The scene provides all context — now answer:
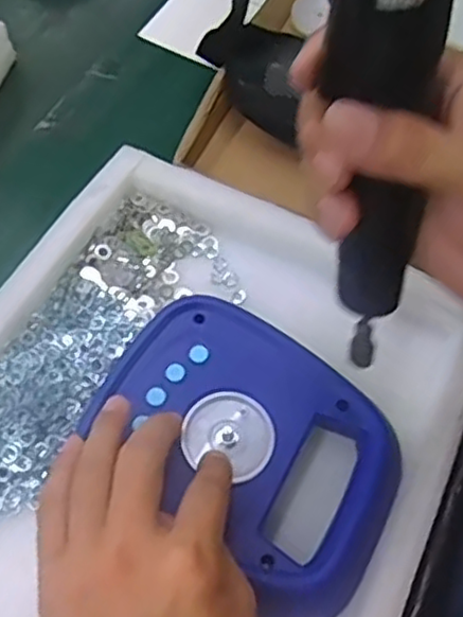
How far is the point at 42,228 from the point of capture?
521 millimetres

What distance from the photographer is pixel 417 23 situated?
0.257 m

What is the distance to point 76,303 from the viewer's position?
0.478m

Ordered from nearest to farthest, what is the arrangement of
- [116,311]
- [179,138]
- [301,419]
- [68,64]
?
1. [301,419]
2. [116,311]
3. [179,138]
4. [68,64]

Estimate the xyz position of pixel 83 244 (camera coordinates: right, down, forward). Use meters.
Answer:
(-0.104, -0.045, 0.494)

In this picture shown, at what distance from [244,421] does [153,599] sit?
0.434 ft

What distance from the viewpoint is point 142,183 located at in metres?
0.512

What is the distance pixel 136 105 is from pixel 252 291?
0.203 m

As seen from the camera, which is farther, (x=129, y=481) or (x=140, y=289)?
(x=140, y=289)

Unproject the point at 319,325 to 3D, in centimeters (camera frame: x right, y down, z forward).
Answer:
(5.7, 1.1, 47.1)

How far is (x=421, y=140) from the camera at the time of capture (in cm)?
26.4

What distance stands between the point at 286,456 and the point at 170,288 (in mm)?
146

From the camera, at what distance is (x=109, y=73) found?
24.24 inches

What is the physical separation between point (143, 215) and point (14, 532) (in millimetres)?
228

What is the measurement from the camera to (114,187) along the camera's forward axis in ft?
1.643

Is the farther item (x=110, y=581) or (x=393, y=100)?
(x=110, y=581)

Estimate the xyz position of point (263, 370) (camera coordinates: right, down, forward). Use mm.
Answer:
(19, 36, 429)

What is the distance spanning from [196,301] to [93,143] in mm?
187

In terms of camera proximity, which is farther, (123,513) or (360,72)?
(123,513)

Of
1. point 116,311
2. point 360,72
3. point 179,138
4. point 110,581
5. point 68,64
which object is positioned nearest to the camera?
point 360,72

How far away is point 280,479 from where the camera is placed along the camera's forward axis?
405mm

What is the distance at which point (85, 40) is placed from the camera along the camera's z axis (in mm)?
642

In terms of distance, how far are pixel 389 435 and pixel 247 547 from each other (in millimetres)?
104
